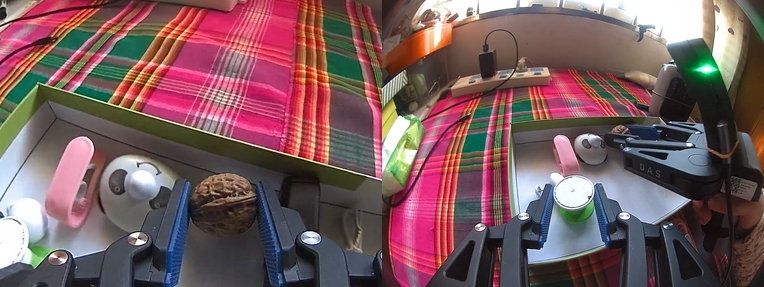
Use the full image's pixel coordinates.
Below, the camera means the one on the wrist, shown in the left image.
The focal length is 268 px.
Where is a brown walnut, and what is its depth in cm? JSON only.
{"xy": [225, 205], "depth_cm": 10.5}
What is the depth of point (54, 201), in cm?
11.3
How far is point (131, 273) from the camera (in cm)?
6.4
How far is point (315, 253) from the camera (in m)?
0.07
